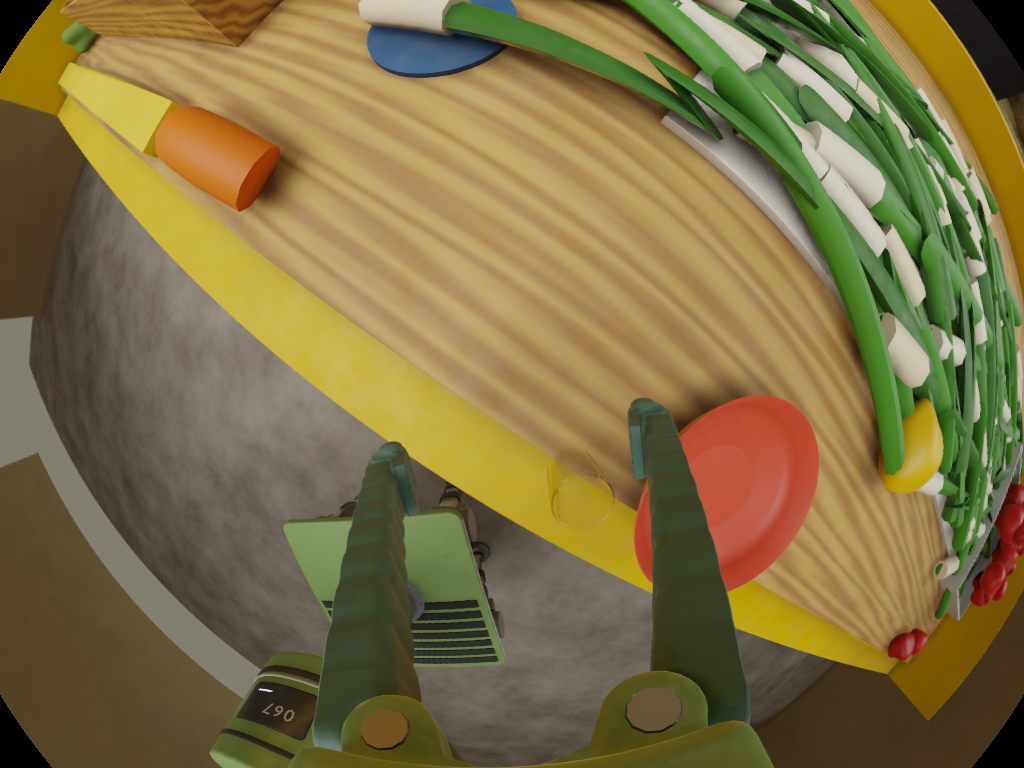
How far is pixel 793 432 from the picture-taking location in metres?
0.34

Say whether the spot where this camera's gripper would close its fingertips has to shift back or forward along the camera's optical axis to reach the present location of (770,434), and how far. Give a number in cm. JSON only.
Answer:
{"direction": "forward", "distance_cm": 13.4}

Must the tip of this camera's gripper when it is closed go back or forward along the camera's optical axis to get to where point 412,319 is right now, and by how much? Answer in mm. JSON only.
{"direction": "forward", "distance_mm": 135}

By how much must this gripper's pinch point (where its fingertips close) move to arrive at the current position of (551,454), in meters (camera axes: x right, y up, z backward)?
(0.038, -0.034, -0.158)

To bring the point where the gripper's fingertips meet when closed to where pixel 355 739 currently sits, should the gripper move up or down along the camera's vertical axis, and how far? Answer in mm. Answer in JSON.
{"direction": "down", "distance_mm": 18}

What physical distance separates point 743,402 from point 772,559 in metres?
0.23

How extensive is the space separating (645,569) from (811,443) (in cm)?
25.0

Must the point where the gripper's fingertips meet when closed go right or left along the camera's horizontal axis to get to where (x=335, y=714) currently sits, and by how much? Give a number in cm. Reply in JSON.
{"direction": "left", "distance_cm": 4.0}

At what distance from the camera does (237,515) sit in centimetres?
136.5

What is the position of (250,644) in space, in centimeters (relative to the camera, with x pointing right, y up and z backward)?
(-179.9, -179.3, -155.3)

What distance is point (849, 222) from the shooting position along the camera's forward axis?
26.5cm

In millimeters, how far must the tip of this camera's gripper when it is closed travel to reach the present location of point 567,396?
159

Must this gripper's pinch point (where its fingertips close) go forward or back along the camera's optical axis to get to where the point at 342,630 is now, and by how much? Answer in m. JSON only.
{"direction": "back", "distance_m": 0.160}

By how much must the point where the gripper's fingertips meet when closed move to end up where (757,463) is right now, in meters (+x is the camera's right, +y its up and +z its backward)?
(0.308, -0.059, -0.150)

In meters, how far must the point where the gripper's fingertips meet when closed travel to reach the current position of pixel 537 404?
0.15

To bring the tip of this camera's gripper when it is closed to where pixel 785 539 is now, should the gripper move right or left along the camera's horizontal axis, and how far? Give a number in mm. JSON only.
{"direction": "right", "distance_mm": 354}

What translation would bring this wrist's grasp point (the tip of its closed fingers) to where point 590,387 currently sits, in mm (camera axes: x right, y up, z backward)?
(78, 39, -146)

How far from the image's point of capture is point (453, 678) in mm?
1515

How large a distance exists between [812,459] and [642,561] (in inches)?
9.78

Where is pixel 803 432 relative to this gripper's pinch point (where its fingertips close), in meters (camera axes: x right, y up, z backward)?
(0.340, -0.014, -0.098)
